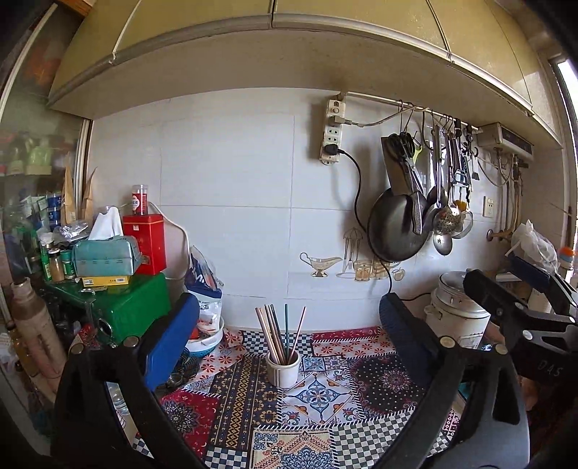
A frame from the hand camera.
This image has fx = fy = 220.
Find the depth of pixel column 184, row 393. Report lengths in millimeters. The distance between the lens and pixel column 184, row 393 is 424 mm.
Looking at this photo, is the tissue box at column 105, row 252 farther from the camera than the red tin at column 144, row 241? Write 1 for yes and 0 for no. 0
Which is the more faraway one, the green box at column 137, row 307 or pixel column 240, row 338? In this photo, of the green box at column 137, row 307 and pixel column 240, row 338, the more distant one is pixel column 240, row 338.
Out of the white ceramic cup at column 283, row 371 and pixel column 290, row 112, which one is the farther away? Comparing the white ceramic cup at column 283, row 371 with pixel column 290, row 112, the object at greater depth is pixel column 290, row 112.
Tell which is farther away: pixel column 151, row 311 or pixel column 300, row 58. Of pixel column 151, row 311 and pixel column 300, row 58, the camera is farther from pixel column 151, row 311.
